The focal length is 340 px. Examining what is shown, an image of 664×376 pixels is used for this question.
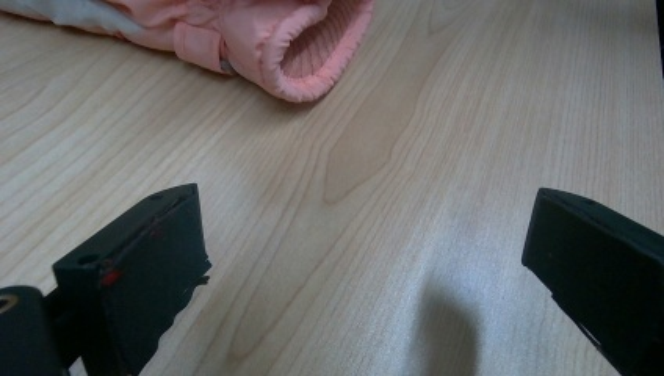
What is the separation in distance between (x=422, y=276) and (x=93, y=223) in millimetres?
111

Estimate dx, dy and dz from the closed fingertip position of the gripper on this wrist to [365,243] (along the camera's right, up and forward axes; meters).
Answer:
(0.002, -0.012, 0.005)

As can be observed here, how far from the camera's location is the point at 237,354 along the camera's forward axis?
96mm

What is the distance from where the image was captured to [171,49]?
6.22 inches

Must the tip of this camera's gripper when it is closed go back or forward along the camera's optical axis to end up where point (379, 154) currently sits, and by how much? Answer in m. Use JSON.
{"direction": "forward", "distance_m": 0.027}

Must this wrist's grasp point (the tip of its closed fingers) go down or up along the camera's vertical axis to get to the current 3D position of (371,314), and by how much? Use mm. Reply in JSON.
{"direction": "down", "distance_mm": 32}

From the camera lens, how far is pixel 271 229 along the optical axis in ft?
0.39

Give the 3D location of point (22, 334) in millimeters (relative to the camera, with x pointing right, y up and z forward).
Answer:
(-43, -20, 47)

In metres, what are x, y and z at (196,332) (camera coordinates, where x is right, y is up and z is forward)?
(-0.039, -0.042, 0.098)

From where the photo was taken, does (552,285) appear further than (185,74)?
No

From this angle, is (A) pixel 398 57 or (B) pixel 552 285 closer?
(B) pixel 552 285

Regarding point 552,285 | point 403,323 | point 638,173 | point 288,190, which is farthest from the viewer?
point 638,173

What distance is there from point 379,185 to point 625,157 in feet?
0.39

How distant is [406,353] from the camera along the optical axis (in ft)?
0.33

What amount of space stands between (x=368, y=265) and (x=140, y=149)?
9.7 centimetres

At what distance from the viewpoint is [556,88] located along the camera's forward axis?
0.579 feet

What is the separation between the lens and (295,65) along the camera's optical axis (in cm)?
16.0

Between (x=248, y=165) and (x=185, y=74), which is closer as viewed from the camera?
(x=248, y=165)

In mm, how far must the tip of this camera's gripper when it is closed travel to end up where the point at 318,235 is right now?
17

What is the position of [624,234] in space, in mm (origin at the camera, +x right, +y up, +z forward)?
(56, -9, 64)

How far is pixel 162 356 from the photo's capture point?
94 millimetres

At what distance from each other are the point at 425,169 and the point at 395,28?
0.10 m

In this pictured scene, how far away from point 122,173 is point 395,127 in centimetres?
11.0

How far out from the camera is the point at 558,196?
80 mm

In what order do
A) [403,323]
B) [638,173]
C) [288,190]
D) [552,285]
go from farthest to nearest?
[638,173]
[288,190]
[403,323]
[552,285]

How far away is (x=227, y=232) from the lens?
11.5 cm

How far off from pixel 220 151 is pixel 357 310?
0.260 ft
